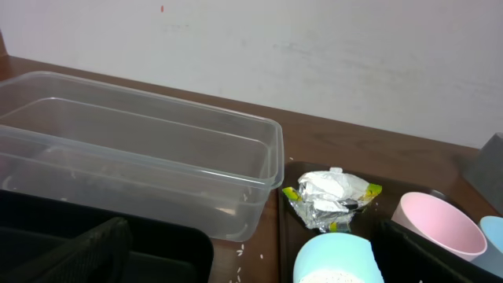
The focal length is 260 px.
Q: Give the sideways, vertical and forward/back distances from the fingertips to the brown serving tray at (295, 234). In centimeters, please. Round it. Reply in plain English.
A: The move that takes the tool tip to the brown serving tray, in its own frame, is 5 centimeters right, 16 centimeters down and 15 centimeters forward.
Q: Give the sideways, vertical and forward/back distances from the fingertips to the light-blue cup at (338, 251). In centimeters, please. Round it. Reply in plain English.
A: The move that takes the tool tip to the light-blue cup at (338, 251), in its own frame, is 9 centimeters right, 14 centimeters down and 11 centimeters forward.
